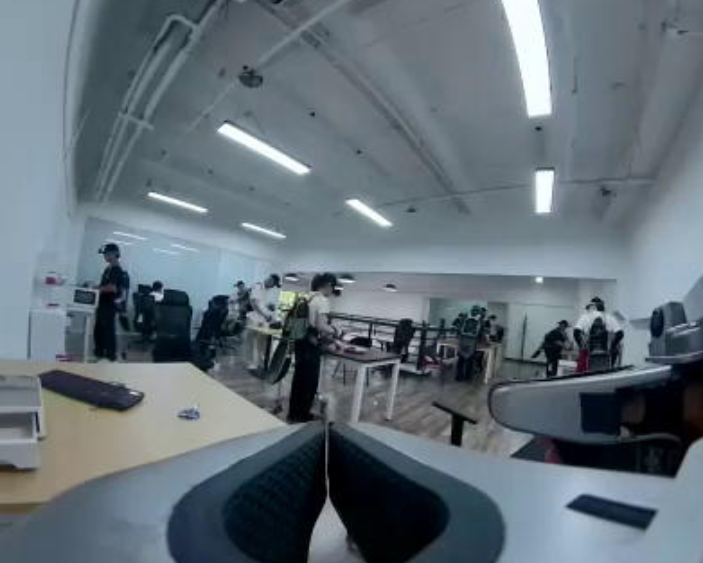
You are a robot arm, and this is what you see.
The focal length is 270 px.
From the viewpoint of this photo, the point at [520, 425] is 13.0 cm away.
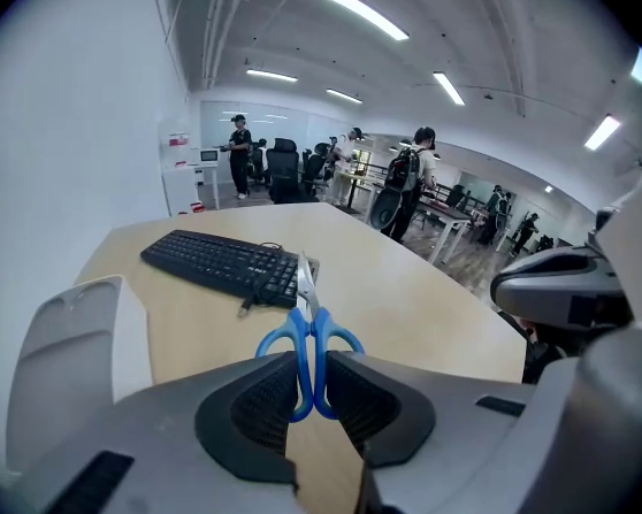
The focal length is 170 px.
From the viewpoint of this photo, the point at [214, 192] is 252.1 cm away.
